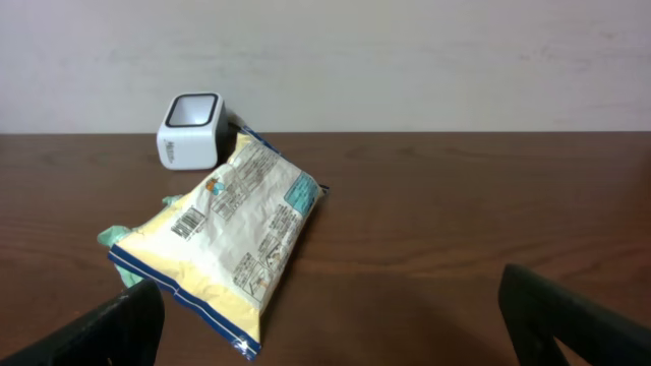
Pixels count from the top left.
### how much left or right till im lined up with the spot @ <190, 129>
Roughly 19.5 centimetres to the left.

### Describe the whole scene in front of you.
A dark brown wooden table stands against a plain pale wall. On its left side are a white and yellow plastic packet with blue edges, a pale green crumpled item partly under it, and a small white block-shaped object with a square recess or panel. The right side of the table is clear, and two black gripper jaws show at the lower corners.

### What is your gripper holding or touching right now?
My gripper isn't holding anything; its jaws are open over the table.

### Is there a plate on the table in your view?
No, there's no plate.

